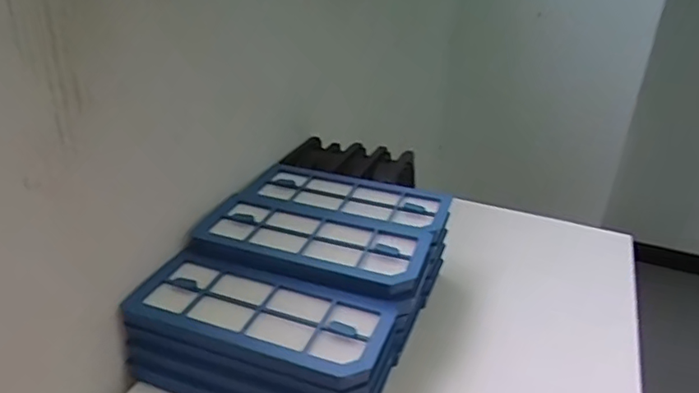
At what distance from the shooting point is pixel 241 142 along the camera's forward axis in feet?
3.310

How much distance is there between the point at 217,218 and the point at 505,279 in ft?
1.632

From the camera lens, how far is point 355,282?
0.466 metres

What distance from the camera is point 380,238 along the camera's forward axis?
525 mm

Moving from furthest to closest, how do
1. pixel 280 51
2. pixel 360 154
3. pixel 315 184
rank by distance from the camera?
pixel 280 51, pixel 360 154, pixel 315 184

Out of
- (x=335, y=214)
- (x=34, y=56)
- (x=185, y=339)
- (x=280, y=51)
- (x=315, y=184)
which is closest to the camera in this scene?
(x=34, y=56)

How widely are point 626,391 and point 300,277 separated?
0.724 m

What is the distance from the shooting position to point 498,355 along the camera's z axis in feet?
3.154

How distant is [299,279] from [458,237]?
407mm

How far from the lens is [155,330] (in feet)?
1.473

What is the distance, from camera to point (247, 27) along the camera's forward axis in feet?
2.836

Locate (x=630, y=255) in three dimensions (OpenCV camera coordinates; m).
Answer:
(0.377, 0.079, 0.752)

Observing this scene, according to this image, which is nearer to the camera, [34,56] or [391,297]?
[34,56]

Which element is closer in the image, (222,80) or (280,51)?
(280,51)

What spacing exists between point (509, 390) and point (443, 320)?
7.05 inches

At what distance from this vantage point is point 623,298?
81.4 cm

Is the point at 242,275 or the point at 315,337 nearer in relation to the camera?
the point at 315,337

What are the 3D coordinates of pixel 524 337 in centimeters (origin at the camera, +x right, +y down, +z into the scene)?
(28.7, 23.2, 92.1)

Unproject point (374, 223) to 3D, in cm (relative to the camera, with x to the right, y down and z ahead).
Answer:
(2.4, 2.6, 54.1)

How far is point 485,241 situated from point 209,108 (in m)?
0.541

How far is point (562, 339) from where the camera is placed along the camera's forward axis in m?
0.903

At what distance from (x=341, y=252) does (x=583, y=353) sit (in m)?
0.589

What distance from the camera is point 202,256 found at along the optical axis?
50.5 centimetres
